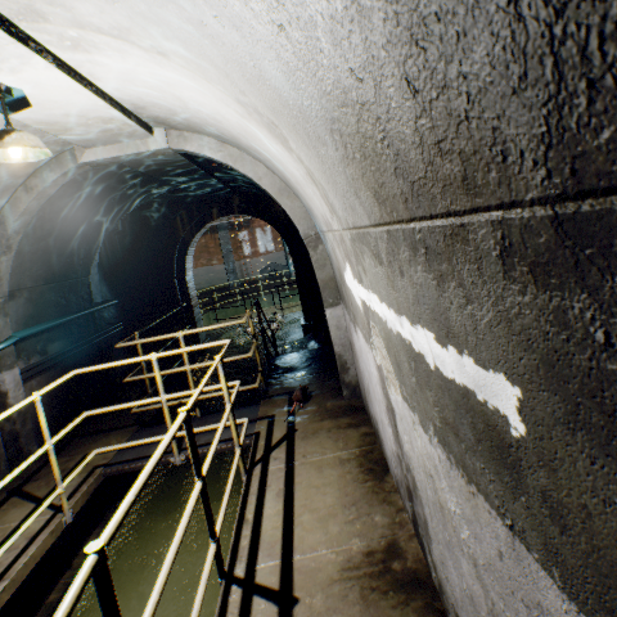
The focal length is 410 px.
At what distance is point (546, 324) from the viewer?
2.31 feet

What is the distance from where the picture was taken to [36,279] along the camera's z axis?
6.39 meters

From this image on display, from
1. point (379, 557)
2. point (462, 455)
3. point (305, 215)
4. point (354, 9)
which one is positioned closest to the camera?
point (354, 9)

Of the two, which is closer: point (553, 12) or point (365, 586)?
point (553, 12)

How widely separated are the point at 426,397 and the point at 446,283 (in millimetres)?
755

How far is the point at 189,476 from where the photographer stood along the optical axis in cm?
655

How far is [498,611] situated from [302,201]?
401cm

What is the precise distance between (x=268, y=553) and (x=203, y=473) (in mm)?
798

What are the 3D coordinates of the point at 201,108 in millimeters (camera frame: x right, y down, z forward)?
(-948, -1786, 3541)

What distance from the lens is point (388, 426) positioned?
3.27 metres

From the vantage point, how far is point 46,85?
3090 millimetres

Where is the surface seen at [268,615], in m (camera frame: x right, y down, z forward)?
(-0.24, 1.88, 2.74)

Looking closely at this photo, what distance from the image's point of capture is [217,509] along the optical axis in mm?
5596

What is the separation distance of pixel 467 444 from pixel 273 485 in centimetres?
310

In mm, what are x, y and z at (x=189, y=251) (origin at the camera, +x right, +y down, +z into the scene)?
(-3556, -1774, 12425)

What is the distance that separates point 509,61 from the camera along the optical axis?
483 mm

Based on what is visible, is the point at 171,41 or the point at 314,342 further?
the point at 314,342

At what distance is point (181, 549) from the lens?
5021mm

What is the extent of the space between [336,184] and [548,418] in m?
1.36

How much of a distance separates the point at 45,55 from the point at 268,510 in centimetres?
389

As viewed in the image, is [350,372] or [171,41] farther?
[350,372]

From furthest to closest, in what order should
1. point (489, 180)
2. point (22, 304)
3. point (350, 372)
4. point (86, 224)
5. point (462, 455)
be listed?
1. point (86, 224)
2. point (22, 304)
3. point (350, 372)
4. point (462, 455)
5. point (489, 180)

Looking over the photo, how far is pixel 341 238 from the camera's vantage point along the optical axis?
289 centimetres
